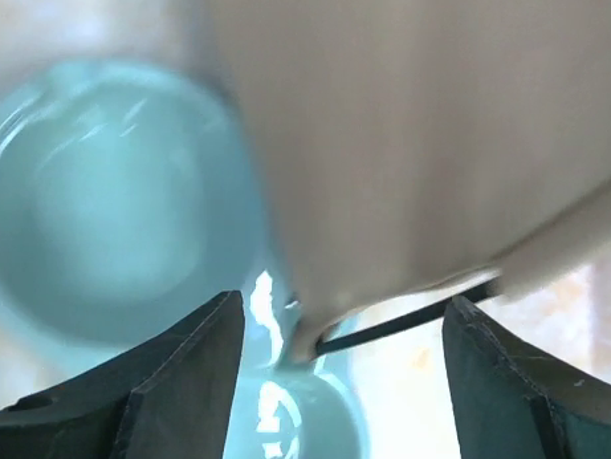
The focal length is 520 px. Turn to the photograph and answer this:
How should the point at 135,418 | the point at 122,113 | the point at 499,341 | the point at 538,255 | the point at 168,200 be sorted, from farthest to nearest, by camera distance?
the point at 168,200
the point at 122,113
the point at 538,255
the point at 499,341
the point at 135,418

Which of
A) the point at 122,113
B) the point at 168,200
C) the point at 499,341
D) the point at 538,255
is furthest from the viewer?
the point at 168,200

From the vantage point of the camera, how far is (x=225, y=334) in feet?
0.427

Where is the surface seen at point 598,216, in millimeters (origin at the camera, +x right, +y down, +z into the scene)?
(94, -4, 160)

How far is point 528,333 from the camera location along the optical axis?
16.79 inches

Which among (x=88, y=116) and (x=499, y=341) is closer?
(x=499, y=341)

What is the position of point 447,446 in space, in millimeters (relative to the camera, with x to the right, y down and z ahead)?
(110, 168, 389)

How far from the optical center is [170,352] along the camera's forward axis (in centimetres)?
10.0

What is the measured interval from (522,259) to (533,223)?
0.54 inches

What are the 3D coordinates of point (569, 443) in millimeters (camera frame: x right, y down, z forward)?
(33, 27, 62)

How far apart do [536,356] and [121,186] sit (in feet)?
0.783

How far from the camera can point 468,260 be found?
193 millimetres

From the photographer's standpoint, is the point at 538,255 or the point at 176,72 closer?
the point at 538,255

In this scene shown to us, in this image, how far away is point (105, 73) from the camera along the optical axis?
24.1 centimetres

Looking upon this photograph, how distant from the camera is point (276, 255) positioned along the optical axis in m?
0.323

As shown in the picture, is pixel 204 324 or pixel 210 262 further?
pixel 210 262

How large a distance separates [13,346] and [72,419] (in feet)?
0.762

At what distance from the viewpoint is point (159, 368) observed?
3.62 inches

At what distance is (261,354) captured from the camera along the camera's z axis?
0.320 meters

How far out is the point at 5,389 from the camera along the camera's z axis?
0.841 feet

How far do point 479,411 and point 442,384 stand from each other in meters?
0.299

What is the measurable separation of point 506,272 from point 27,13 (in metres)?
0.253

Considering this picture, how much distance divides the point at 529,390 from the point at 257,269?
248 mm
